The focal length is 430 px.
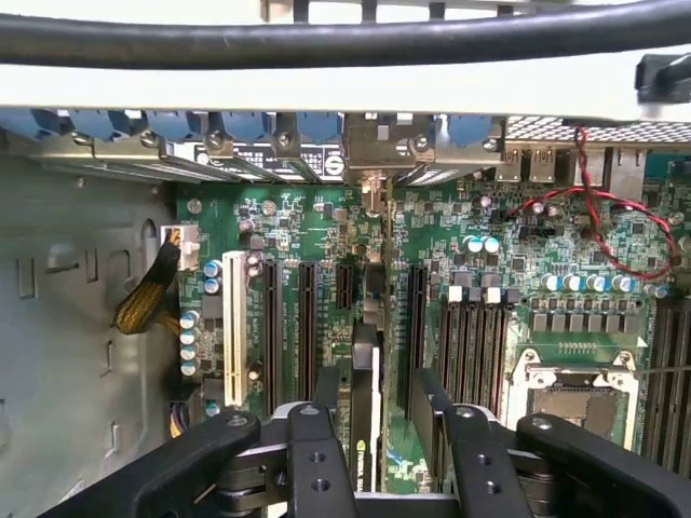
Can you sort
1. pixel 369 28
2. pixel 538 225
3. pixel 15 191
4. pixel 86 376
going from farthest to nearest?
pixel 538 225 → pixel 86 376 → pixel 15 191 → pixel 369 28

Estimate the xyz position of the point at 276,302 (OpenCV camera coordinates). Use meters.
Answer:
(-0.038, 0.022, 0.237)

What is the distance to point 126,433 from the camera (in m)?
0.205

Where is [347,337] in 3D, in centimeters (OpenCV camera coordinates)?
(0.1, 4.2, 24.6)

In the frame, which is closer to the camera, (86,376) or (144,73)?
(144,73)

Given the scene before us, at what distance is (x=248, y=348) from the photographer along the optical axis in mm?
244

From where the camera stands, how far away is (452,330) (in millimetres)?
242

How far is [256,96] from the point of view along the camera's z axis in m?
0.083

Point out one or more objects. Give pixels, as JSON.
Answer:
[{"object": "gpu", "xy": [364, 357]}]

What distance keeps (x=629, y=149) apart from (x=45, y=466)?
281mm

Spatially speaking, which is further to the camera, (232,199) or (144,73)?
(232,199)

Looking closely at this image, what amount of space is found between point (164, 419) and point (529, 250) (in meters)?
0.230

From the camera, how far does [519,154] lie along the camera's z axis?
0.710 feet

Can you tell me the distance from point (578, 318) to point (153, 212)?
0.241 meters

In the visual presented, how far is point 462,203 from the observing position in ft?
0.775

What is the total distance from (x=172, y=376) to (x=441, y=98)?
23.2 centimetres

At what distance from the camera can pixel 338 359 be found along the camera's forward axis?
24.7 centimetres

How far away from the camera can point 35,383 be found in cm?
14.4
